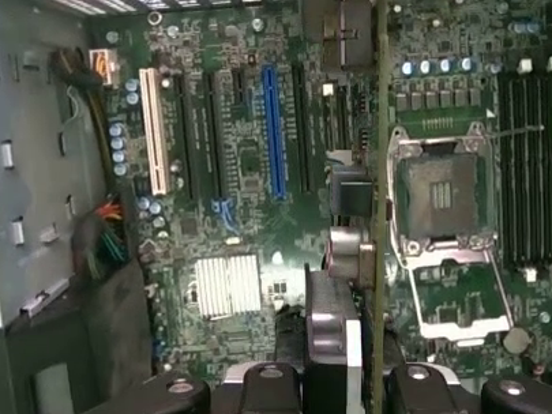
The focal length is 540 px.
- viewer distance to the empty silver processor socket at [439, 195]: 378mm
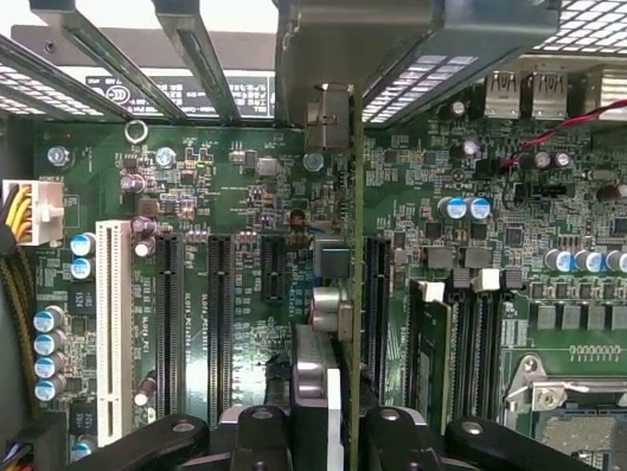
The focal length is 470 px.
- viewer distance to the green motherboard at [219, 179]: 183mm
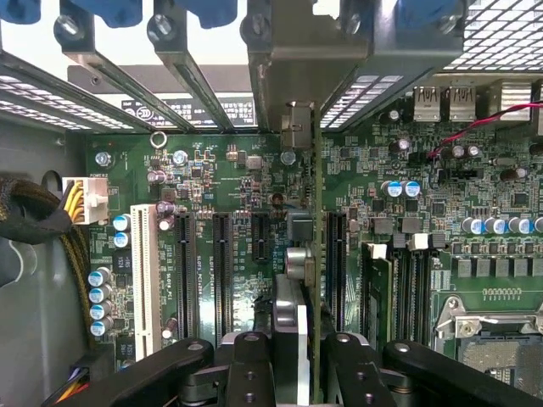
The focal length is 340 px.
- viewer distance to the green motherboard at [475, 170]: 177mm
